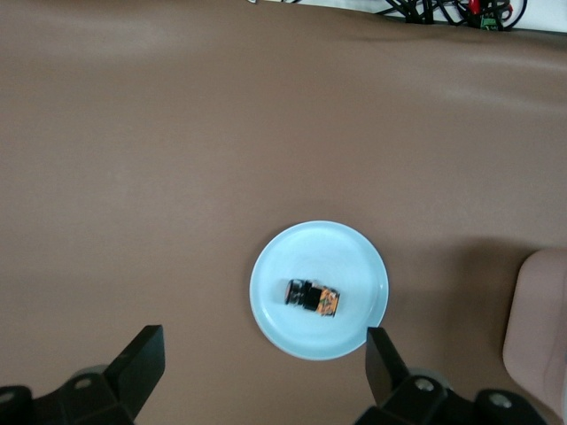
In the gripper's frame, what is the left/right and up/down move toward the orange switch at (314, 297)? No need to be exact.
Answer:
2 inches to the right, then 3 inches down
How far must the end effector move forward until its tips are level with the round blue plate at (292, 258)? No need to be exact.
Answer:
12 inches
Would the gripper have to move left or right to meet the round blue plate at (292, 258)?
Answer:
right
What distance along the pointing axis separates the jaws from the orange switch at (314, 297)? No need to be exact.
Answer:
11 inches
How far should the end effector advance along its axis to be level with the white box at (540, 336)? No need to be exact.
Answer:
9 inches
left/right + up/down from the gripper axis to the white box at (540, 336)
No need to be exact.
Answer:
12 inches to the right, then 4 inches down
